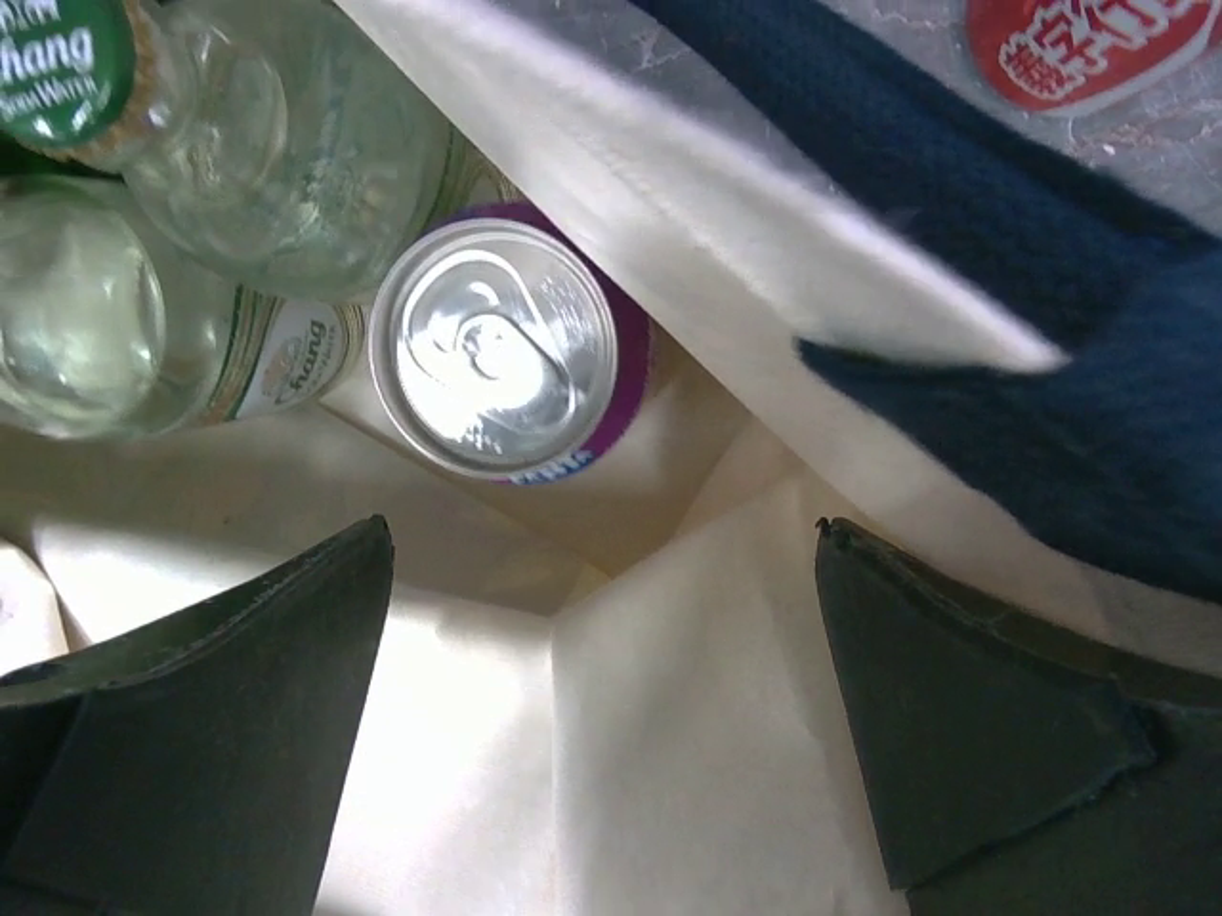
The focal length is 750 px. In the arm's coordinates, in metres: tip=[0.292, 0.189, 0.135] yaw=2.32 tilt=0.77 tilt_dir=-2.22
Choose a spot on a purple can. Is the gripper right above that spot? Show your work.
Purple can: at (510, 357)
Spot straight below the gripper: (658, 462)
Gap right in the image ≈ -0.022 m
Gap up in the image ≈ 0.037 m
Image right, in the arm's axes = (cos(yaw), sin(yaw)) = (cos(2.32), sin(2.32)) = (-0.681, 0.732)
Image up, in the arm's axes = (-sin(yaw), cos(yaw)) = (-0.732, -0.681)
Move = gap right × image right + gap up × image up = -0.022 × (-0.681, 0.732) + 0.037 × (-0.732, -0.681) = (-0.012, -0.041) m
New position = tip + move = (0.292, 0.189) + (-0.012, -0.041) = (0.280, 0.148) m
Length of the move = √((-0.012)² + (-0.041)²) = 0.043 m
Lined up (within 0.02 m)? 0.043 ≥ 0.02, so no
